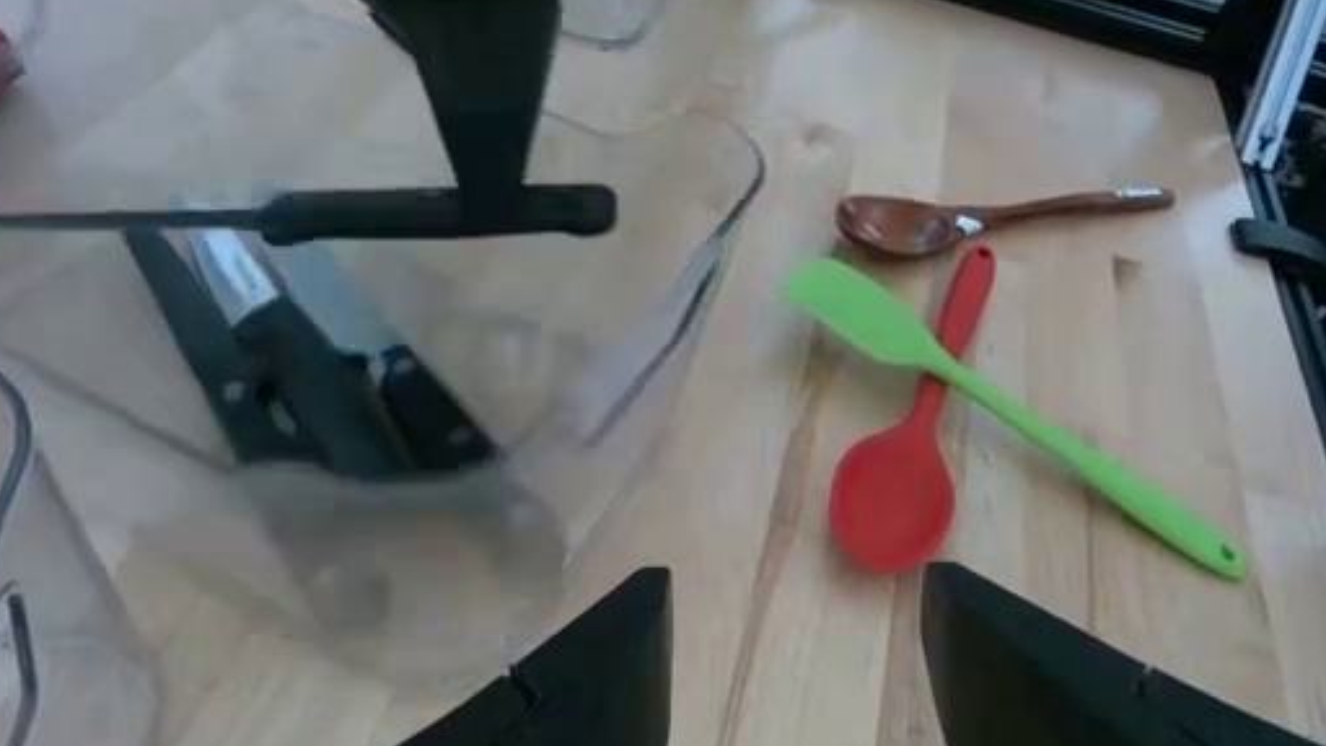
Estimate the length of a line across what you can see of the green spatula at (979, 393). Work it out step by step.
True size ≈ 19.7 cm
Edges: (801, 270), (1244, 577)
Size in pixels = sqrt((1244 - 801)^2 + (577 - 270)^2) = 539 px
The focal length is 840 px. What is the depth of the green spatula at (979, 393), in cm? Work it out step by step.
Distance = focal length * true size / size in pixels = 840 * 19.7 / 539 = 30.7 cm
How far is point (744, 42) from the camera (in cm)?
48.7
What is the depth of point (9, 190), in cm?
32.2
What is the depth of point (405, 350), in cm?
28.7
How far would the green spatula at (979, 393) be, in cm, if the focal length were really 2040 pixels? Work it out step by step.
Distance = focal length * true size / size in pixels = 2040 * 19.7 / 539 = 74.6 cm
